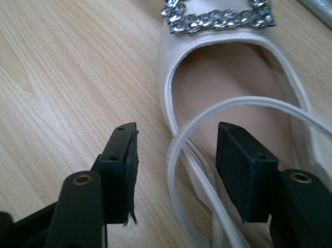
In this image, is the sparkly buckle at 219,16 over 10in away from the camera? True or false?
False.
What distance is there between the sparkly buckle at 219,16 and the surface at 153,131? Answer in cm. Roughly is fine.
Approximately 8cm.
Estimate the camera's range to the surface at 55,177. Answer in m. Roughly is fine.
Approximately 0.15m.
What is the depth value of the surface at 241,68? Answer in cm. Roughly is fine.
Approximately 15cm.
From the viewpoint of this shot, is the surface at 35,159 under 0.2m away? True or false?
True.
